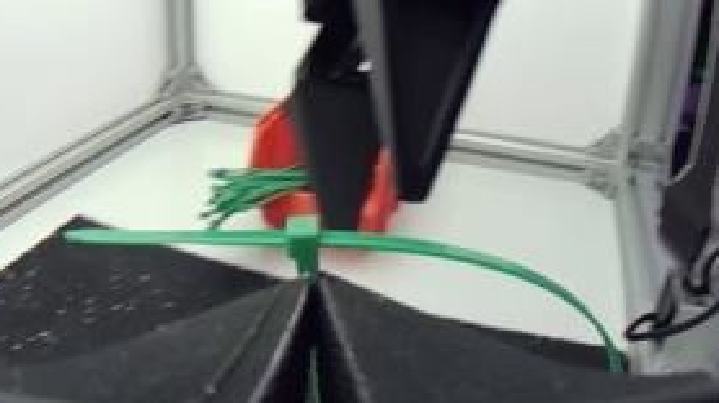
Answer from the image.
Pixel [146, 298] lies at roughly 50.8 cm from the camera.
Pixel [536, 352] lies at roughly 46.9 cm from the camera.
By my estimate, pixel [562, 102] is 78.8 cm from the camera.
Going straight from pixel [585, 179] to pixel [71, 120] covers 72.4 cm.
The camera is separated from pixel [71, 120] by 74.2 cm.
Between pixel [115, 210] and pixel [585, 179], the more distant from the lens is pixel [585, 179].
The distance from the camera to pixel [534, 166] comes out to 80.7 cm.
